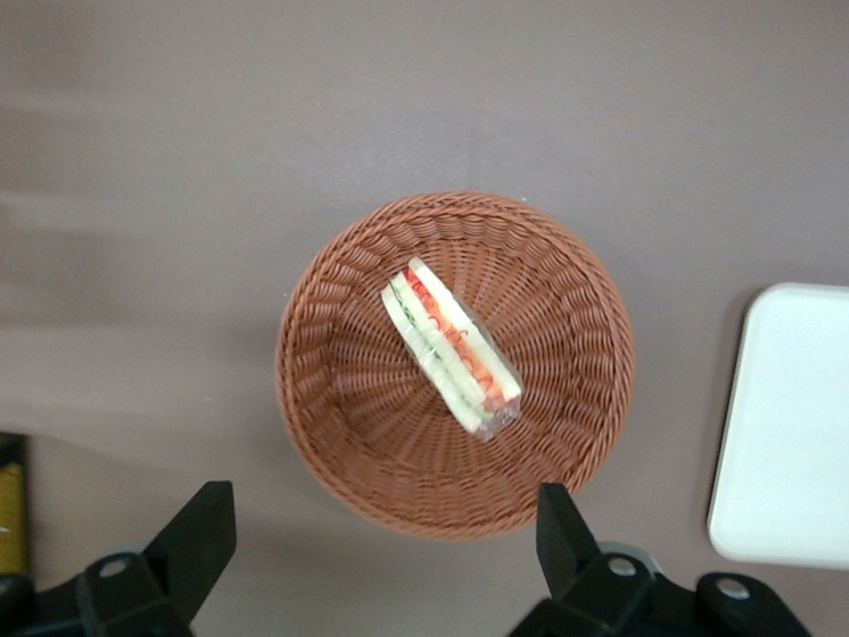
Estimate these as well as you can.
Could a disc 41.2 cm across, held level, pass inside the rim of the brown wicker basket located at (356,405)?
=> no
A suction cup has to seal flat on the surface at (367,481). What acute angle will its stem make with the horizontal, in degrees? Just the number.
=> 27
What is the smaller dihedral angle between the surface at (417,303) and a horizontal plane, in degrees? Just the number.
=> 46
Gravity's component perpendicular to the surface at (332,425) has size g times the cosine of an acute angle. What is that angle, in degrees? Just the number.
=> 58
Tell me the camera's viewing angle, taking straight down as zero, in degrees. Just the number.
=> 9
